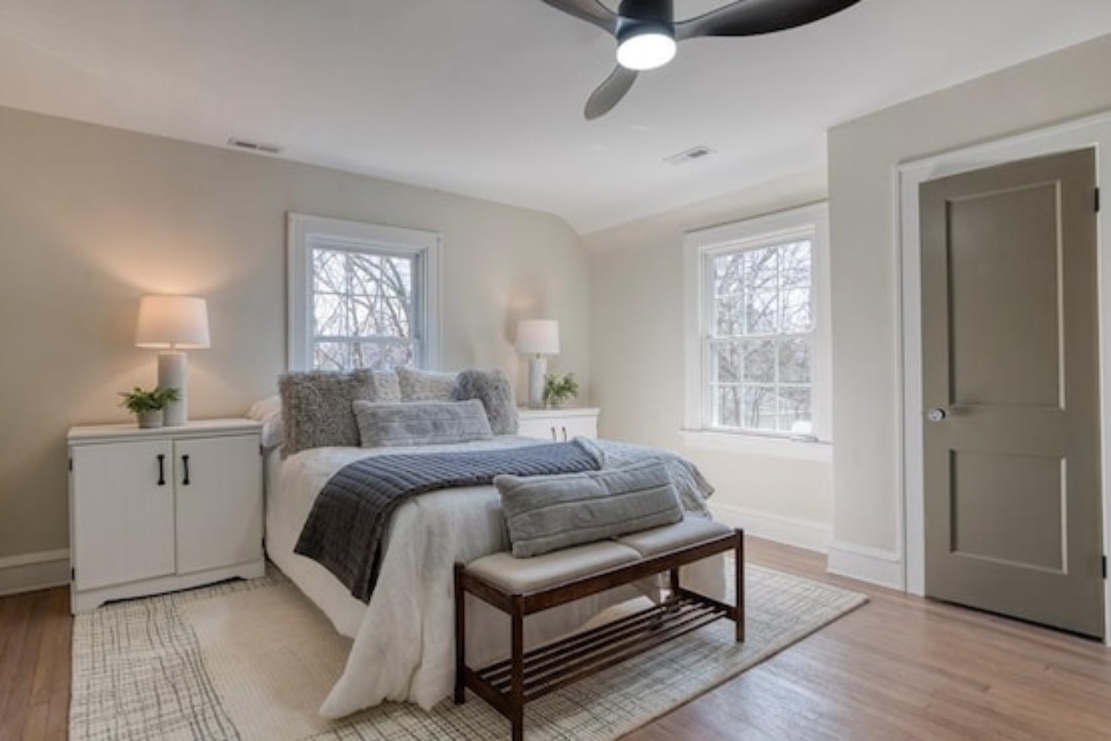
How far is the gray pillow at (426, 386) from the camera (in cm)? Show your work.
Edge pixels: (398, 383), (457, 383)
Actual size ≈ 37.2 cm
Size in pixels = 457 - 398 = 59 px
Focal length ≈ 600 px
Distance from the camera = focal length * actual size / size in pixels = 600 * 37.2 / 59 = 378.3 cm
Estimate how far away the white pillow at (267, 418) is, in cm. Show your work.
Edge pixels: (268, 396), (268, 449)
Actual size ≈ 31.0 cm
Size in pixels = 449 - 396 = 53 px
Distance from the camera = focal length * actual size / size in pixels = 600 * 31.0 / 53 = 350.9 cm
